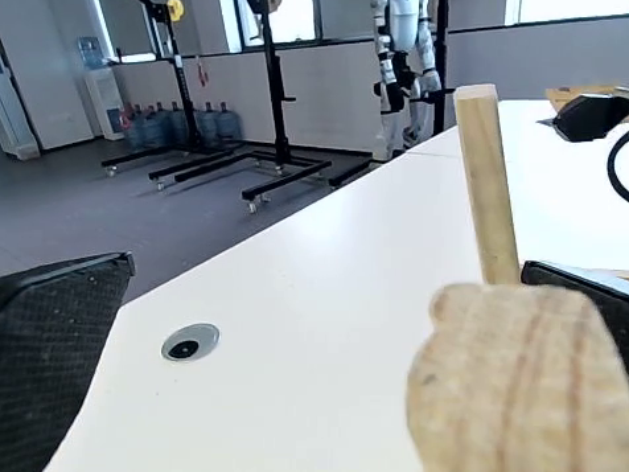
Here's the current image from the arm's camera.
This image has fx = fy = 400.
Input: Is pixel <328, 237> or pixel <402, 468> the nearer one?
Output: Pixel <402, 468>
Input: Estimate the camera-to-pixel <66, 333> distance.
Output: Approx. 7.5 centimeters
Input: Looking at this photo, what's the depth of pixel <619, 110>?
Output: Approx. 26.5 centimeters
